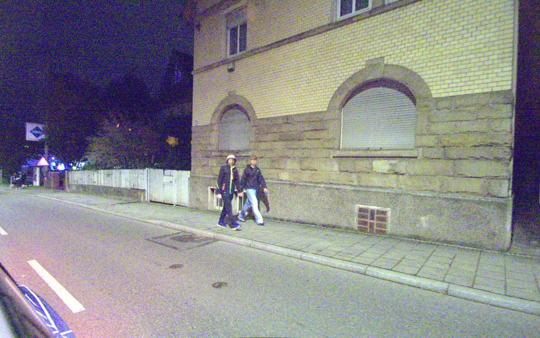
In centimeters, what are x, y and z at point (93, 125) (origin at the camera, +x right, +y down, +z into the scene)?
(-1738, -414, 2830)

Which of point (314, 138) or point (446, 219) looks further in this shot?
point (314, 138)

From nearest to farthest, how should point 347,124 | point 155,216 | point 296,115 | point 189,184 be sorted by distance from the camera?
1. point 347,124
2. point 296,115
3. point 155,216
4. point 189,184

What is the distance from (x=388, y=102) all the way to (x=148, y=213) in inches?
333

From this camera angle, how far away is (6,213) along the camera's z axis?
11099 millimetres

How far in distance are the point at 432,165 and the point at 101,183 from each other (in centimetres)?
1742

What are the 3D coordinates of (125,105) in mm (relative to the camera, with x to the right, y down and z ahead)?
(-19140, -8215, 38154)

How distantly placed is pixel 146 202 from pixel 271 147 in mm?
7735

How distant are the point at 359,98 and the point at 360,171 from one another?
1.68 metres

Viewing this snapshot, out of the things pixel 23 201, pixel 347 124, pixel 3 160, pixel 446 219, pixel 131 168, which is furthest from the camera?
pixel 3 160

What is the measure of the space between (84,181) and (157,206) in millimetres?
10751

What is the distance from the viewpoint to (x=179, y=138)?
79.6ft

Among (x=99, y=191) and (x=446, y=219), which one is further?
(x=99, y=191)

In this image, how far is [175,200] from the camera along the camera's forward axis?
11.4 m

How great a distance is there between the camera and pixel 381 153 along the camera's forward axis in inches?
235

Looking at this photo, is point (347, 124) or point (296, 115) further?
point (296, 115)

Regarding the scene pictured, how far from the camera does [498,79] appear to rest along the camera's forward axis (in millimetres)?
4771

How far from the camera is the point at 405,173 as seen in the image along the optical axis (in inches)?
223

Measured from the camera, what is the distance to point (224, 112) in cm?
967

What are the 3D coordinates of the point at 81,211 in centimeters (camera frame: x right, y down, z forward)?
(-731, 168, 1112)

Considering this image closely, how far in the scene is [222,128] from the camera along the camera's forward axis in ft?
32.2

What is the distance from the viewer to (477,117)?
4899 millimetres

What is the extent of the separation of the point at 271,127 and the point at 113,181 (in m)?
11.6
